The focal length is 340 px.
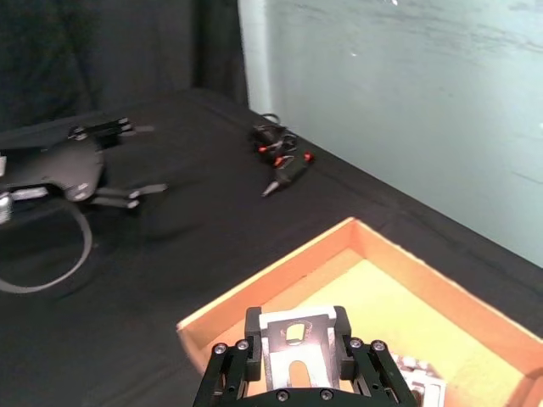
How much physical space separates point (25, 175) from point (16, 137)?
0.417m

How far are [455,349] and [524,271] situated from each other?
0.136 meters

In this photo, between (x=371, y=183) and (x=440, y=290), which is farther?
(x=371, y=183)

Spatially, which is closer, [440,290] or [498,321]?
[498,321]

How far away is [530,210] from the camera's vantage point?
583 mm

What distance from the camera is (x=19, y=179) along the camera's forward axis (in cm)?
27.2

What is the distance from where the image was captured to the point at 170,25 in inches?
30.12

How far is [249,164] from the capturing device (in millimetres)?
507

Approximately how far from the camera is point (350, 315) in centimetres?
30.4

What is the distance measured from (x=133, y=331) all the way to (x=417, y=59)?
26.10 inches

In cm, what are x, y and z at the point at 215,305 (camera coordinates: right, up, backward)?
(-4.5, -8.1, -26.8)

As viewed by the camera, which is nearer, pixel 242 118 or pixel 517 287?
pixel 517 287

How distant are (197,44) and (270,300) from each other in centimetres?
72.2

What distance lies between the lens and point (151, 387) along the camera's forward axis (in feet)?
0.838

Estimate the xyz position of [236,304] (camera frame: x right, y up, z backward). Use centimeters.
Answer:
(-2.9, -8.6, -28.5)

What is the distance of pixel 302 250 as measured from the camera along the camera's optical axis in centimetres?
31.5

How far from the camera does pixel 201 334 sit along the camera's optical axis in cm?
27.0

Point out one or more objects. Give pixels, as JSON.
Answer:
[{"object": "iron", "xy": [296, 338]}]
